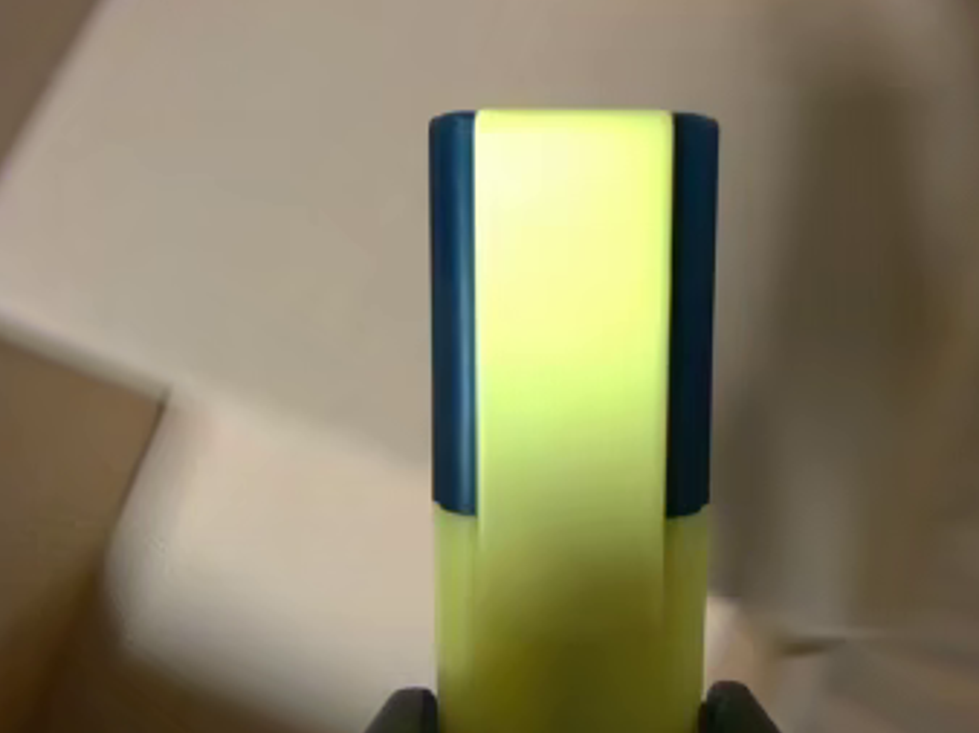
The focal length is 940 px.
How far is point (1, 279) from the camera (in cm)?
18.9
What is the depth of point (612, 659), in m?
0.079
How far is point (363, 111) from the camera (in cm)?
19.5
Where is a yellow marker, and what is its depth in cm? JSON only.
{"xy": [572, 189], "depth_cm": 7.4}
